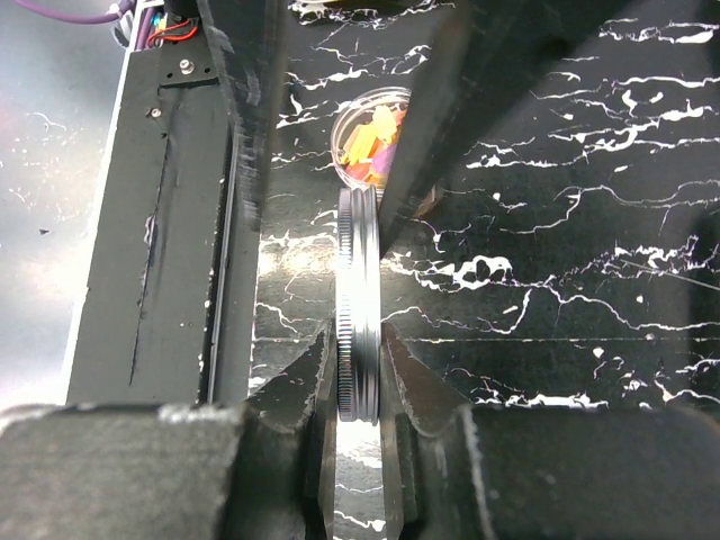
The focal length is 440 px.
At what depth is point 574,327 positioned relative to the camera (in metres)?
0.312

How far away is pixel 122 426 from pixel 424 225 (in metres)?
0.330

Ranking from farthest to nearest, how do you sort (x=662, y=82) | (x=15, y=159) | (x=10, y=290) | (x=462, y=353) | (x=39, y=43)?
(x=39, y=43)
(x=15, y=159)
(x=10, y=290)
(x=662, y=82)
(x=462, y=353)

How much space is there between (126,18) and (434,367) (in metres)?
0.491

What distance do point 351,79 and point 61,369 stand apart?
0.360 meters

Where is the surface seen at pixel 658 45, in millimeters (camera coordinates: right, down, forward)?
(242, -188, 358)

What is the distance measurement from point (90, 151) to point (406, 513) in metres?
0.487

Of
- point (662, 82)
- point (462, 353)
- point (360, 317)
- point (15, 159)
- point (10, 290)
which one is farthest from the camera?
point (15, 159)

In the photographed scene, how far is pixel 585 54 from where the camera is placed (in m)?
0.367

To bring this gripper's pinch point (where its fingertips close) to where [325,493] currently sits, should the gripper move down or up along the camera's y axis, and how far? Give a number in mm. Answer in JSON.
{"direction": "down", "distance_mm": 24}

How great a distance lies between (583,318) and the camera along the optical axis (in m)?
0.312

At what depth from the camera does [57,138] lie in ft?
1.455

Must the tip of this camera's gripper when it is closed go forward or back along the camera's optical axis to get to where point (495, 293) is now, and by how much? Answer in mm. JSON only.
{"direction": "forward", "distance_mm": 179}

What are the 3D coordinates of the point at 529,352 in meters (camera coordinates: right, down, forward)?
(0.117, 0.055, 0.313)

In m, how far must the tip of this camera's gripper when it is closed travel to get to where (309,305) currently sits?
0.206

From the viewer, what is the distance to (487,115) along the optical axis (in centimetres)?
9.9

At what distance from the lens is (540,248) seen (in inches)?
13.03

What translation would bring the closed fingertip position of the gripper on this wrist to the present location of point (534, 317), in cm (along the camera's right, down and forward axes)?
(12.5, 1.2, 16.9)

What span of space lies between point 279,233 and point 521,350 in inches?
8.38

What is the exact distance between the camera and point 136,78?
0.444 metres

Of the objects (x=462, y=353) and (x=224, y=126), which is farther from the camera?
(x=224, y=126)

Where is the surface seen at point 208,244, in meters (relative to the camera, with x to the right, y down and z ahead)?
(-0.135, -0.026, 0.380)

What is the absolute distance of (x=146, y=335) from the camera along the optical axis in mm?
366

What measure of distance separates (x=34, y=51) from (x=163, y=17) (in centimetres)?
15.2

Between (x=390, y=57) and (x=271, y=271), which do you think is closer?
(x=271, y=271)

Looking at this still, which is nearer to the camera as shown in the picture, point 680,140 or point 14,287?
point 680,140

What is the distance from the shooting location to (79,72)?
1.524 feet
